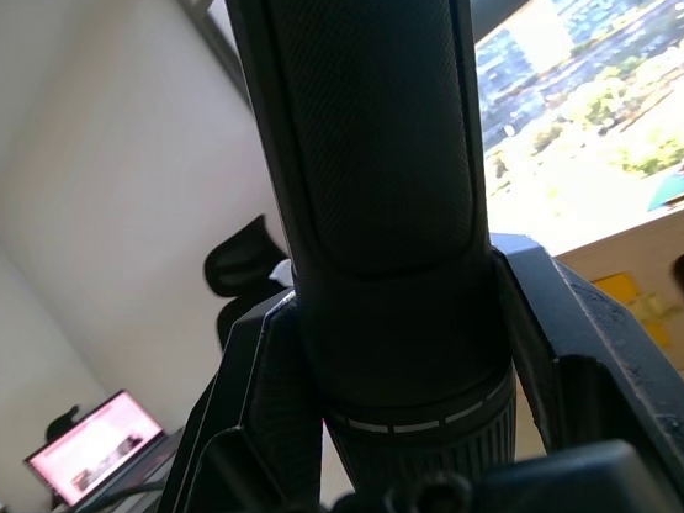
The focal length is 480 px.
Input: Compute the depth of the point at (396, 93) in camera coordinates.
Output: 6.0 centimeters
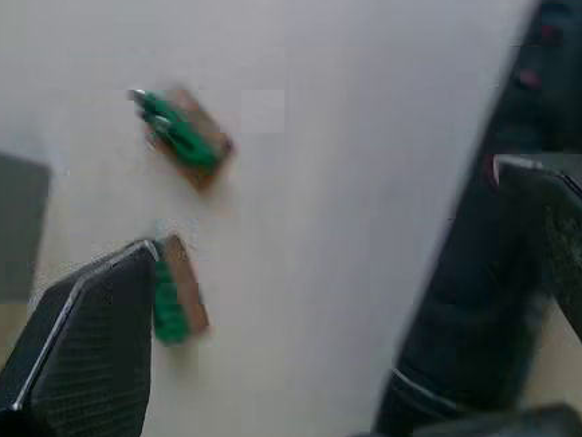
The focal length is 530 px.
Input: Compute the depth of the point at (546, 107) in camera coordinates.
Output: 13.7 centimeters
